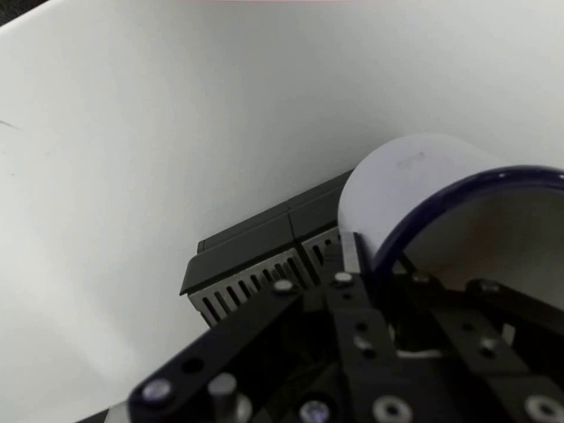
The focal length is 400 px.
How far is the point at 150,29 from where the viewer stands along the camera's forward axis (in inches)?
9.54

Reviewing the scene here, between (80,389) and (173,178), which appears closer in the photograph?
(173,178)

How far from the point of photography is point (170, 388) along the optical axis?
0.082m

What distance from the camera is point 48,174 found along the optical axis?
0.269 m

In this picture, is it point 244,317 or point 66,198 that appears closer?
point 244,317

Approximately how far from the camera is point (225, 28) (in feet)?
0.804

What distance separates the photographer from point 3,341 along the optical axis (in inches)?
12.32

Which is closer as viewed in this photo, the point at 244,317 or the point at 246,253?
the point at 244,317

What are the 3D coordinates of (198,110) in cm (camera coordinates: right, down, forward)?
(-5.4, -6.6, 26.1)

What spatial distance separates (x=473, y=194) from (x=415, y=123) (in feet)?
0.512

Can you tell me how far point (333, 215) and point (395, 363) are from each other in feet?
0.464

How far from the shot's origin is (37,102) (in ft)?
0.829

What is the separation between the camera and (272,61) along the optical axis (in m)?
0.254

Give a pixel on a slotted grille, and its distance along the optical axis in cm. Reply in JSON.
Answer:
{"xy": [241, 288], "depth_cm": 22.4}

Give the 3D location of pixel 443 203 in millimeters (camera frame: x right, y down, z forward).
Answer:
(53, -3, 132)

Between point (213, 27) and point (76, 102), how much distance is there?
0.099 m

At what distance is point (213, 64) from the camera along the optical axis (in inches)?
9.92

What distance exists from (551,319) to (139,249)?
10.10 inches
